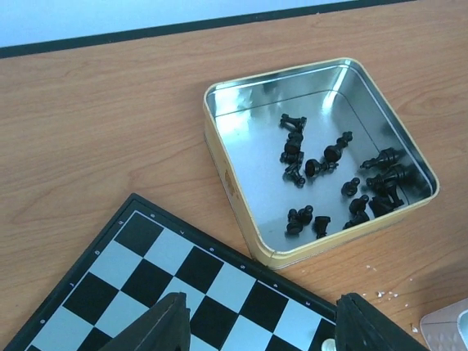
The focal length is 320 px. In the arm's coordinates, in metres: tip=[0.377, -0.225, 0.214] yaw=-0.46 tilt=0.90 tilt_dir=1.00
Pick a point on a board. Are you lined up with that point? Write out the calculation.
Board: at (260, 329)
Spot straight below the gripper: (232, 341)
Error right in the picture ~ 0.023 m
Error up in the picture ~ 0.009 m
Picture right, in the arm's axes = (cos(yaw), sin(yaw)) = (cos(-0.46), sin(-0.46)) = (0.896, -0.444)
Picture up, in the arm's axes = (-sin(yaw), cos(yaw)) = (0.444, 0.896)
Move = error right * picture right + error up * picture up = 0.023 * (0.896, -0.444) + 0.009 * (0.444, 0.896) = (0.025, -0.002) m
Goal = tip + move = (0.377, -0.225) + (0.025, -0.002) = (0.402, -0.227) m
Length of the move = sqrt(0.025**2 + (-0.002)**2) = 0.025 m
Lined up (within 0.02 m)? 0.025 >= 0.02, so no
